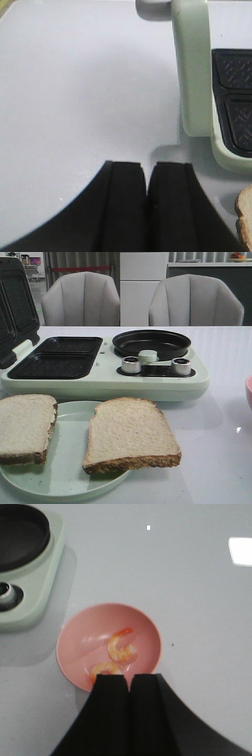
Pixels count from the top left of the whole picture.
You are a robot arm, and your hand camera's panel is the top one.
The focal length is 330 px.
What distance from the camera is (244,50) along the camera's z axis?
1.847 ft

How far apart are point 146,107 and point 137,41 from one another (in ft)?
0.708

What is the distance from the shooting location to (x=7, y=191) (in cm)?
44.3

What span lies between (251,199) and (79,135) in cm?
26.1

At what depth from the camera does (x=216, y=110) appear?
0.452 m

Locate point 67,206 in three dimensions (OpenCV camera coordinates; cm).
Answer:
(-1.5, 2.1, 8.9)

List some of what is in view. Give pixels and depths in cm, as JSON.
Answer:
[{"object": "white table", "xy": [67, 97], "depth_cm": 57.7}]

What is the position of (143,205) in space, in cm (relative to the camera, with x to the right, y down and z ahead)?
(0.5, 2.2, 9.4)

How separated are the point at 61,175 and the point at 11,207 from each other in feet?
0.231

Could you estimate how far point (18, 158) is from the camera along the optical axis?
1.583 ft

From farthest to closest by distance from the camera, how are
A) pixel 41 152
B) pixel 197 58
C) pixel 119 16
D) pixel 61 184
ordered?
pixel 119 16
pixel 41 152
pixel 61 184
pixel 197 58

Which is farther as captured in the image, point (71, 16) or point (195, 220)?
point (71, 16)

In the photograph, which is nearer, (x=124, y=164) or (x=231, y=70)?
(x=124, y=164)

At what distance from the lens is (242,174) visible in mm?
443

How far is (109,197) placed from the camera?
0.097m

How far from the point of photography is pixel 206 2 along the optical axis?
0.285 metres

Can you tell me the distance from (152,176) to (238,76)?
1.476 feet

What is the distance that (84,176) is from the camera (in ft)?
1.490
